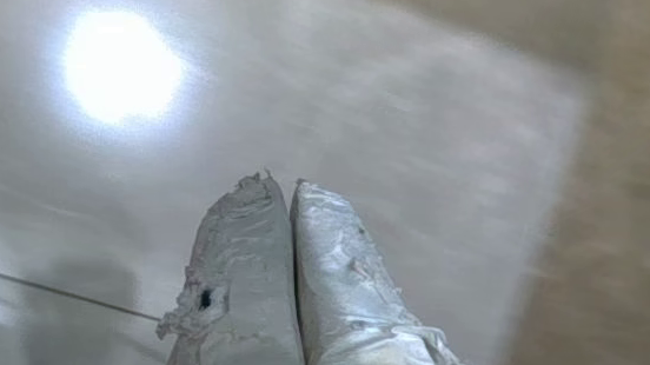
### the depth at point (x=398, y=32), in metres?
0.636 metres or so.

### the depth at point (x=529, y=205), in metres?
0.678 metres or so.

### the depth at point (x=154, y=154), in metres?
0.581 metres or so.

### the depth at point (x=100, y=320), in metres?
0.572 metres or so.

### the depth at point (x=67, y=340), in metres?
0.565 metres or so.

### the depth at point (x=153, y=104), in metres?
0.580 metres or so.

